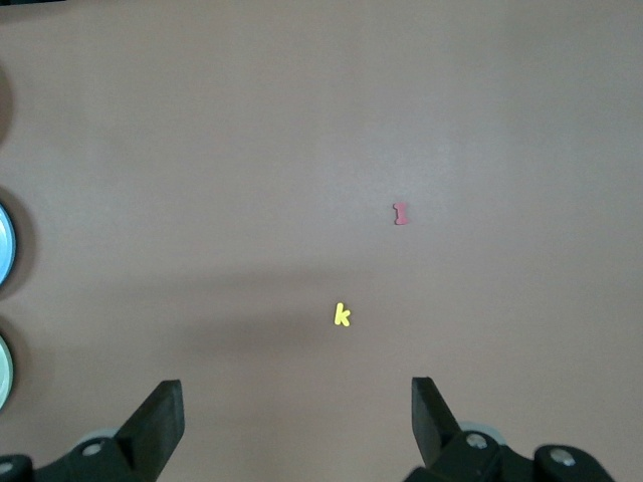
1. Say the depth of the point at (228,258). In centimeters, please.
59.1 cm.
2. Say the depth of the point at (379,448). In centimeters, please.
59.9 cm.
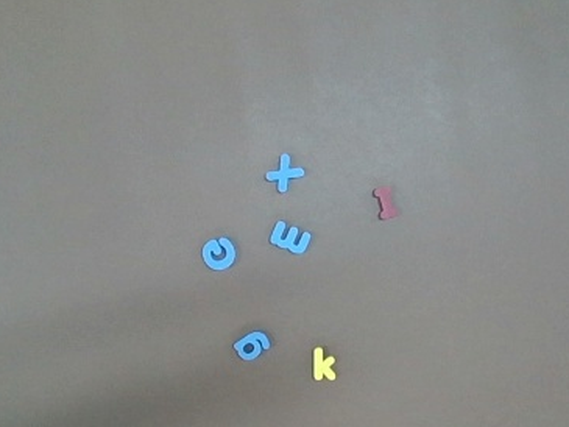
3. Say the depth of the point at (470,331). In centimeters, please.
60.6 cm.
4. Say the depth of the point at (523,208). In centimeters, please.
60.4 cm.
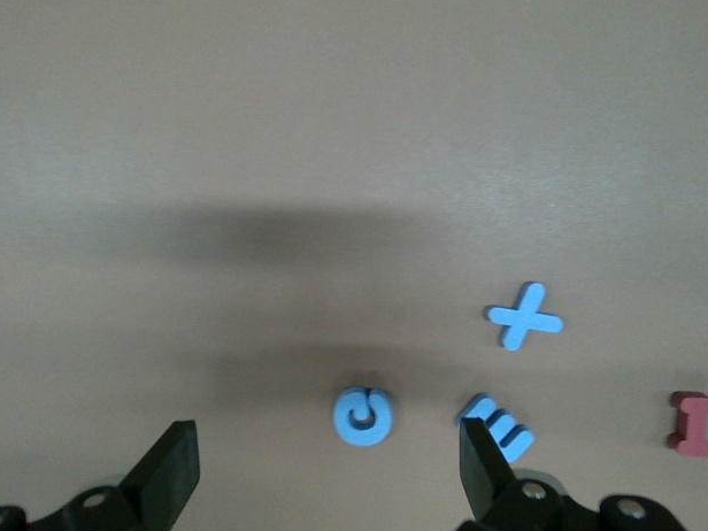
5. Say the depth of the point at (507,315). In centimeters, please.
22.8 cm.
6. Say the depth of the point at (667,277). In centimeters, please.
22.2 cm.
